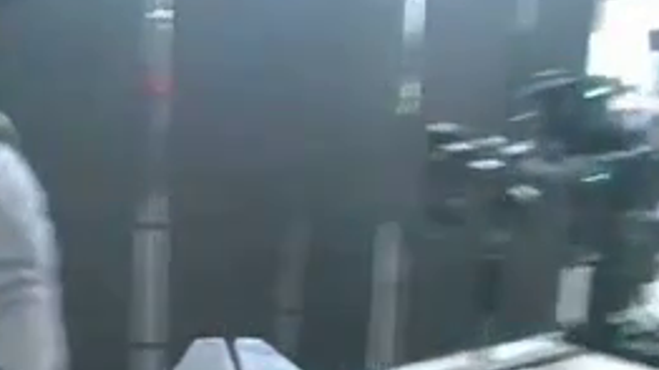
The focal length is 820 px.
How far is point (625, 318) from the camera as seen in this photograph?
0.979 m

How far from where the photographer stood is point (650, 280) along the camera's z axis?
953mm

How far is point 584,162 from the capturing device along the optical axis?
3.070ft

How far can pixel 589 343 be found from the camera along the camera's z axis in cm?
99.3
